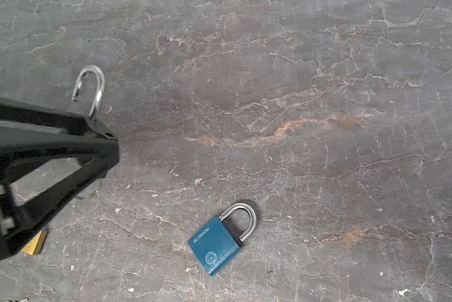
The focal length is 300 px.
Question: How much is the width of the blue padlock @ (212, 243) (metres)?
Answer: Approximately 0.036 metres.

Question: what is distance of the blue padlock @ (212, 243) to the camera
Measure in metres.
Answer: 0.264 metres.

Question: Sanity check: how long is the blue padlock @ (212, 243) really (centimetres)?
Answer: Probably 6.3 centimetres.

